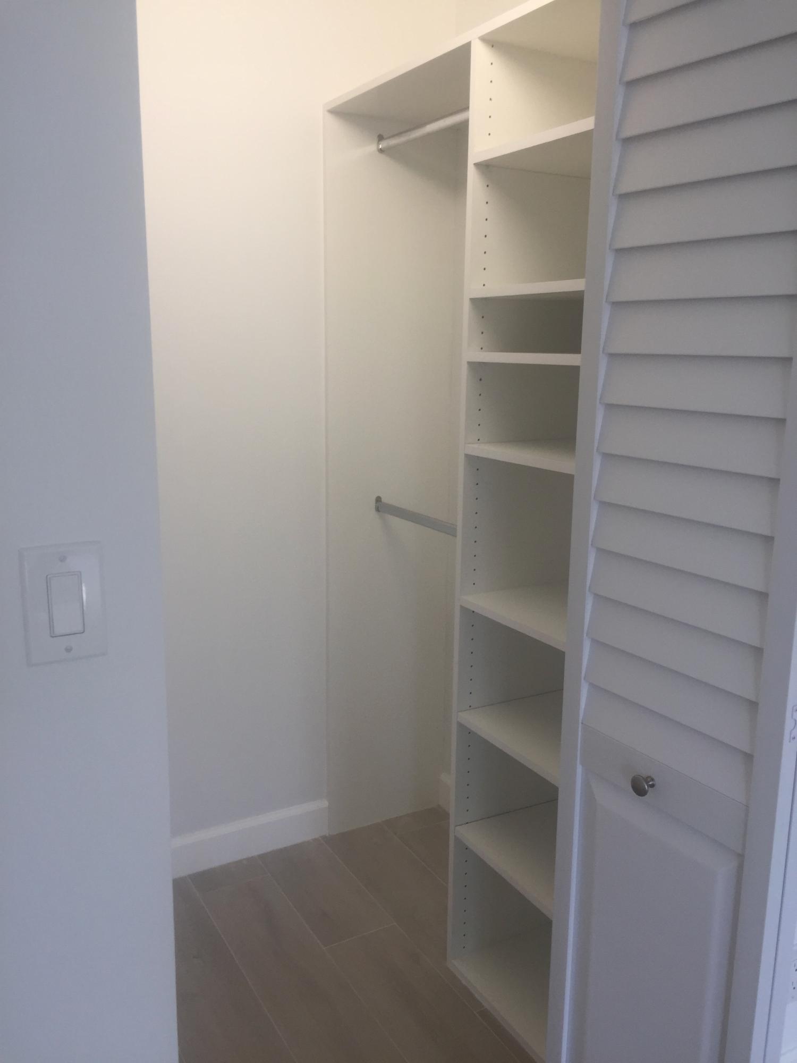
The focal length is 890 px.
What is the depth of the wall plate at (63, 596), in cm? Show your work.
Edges: (63, 544), (63, 662)
Real size ≈ 12.0 cm
Size in the image = 662 - 544 = 118 px
Depth = focal length × real size / size in the image = 890 × 12.0 / 118 = 90.5 cm
